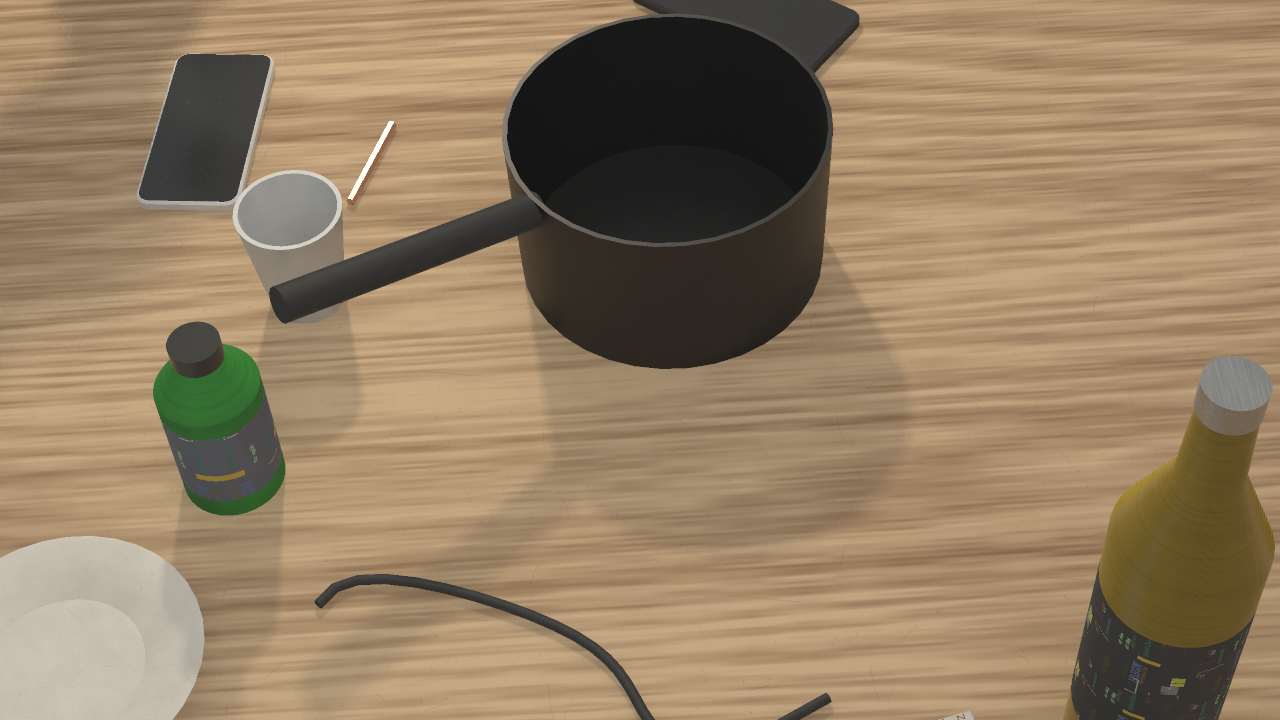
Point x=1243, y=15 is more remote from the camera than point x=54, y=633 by 0.29 meters.
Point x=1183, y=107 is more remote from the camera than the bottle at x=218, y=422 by 0.25 meters.
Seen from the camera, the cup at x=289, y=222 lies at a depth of 1.33 meters.
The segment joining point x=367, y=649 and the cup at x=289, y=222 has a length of 0.30 meters.
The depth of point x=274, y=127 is 1.44 meters.
